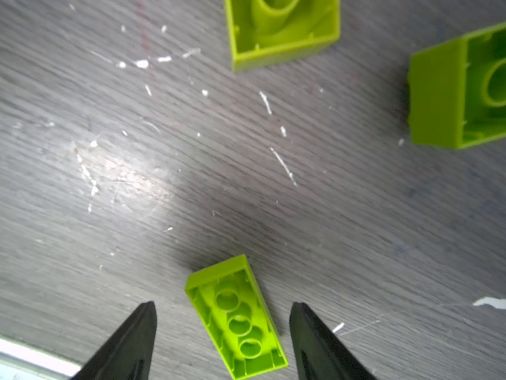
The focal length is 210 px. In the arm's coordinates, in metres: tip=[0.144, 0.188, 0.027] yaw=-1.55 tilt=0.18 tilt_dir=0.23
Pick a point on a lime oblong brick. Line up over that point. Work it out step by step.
Lime oblong brick: at (236, 319)
Going straight down, the gripper lands at: (229, 299)
Offset right in the image ≈ 0.004 m
Offset up in the image ≈ -0.016 m
Image right, in the arm's axes = (cos(yaw), sin(yaw)) = (cos(-1.55), sin(-1.55)) = (0.021, -1.000)
Image up, in the arm's axes = (-sin(yaw), cos(yaw)) = (1.000, 0.021)
Move = offset right · image right + offset up · image up = 0.004 · (0.021, -1.000) + (-0.016) · (1.000, 0.021) = (-0.016, -0.004) m
Goal = tip + move = (0.144, 0.188) + (-0.016, -0.004) = (0.128, 0.184) m
Distance to move = √((-0.016)² + (-0.004)²) = 0.016 m
Lined up to begin with (within 0.02 m)? 0.016 < 0.02, so yes
